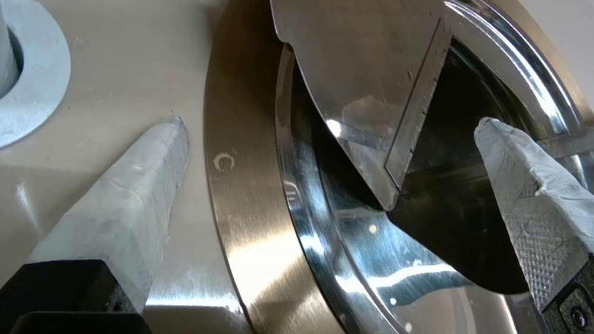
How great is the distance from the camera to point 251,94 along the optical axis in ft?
0.480

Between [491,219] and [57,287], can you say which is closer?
[57,287]

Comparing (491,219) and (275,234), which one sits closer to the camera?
(275,234)

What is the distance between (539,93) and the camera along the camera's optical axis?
0.259 metres

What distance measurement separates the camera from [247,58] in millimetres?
150

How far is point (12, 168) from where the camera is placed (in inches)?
4.06

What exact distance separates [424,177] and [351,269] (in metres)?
0.066

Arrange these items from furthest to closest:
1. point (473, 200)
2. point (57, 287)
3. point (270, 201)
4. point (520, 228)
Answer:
point (473, 200), point (270, 201), point (520, 228), point (57, 287)

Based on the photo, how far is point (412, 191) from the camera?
0.179 m

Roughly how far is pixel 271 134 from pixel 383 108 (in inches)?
2.15

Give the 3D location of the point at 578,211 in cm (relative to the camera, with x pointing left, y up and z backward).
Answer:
(-6.8, -1.1, -9.1)

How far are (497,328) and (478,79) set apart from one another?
0.475ft

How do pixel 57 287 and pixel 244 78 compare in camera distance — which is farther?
pixel 244 78

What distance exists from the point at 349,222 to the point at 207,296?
6.3 centimetres

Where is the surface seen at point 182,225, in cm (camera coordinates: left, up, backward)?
(3.6, -1.8, -12.2)

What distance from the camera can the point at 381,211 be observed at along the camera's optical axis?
0.544ft

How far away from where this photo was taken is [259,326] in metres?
0.124

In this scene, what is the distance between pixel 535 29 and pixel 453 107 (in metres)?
0.124

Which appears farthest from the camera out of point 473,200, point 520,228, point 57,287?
point 473,200

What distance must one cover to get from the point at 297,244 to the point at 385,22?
0.346 ft

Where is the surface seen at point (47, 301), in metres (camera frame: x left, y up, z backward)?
(0.045, -0.024, -0.070)

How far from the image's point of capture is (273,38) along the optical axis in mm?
159

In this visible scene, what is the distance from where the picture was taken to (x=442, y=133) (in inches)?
8.03
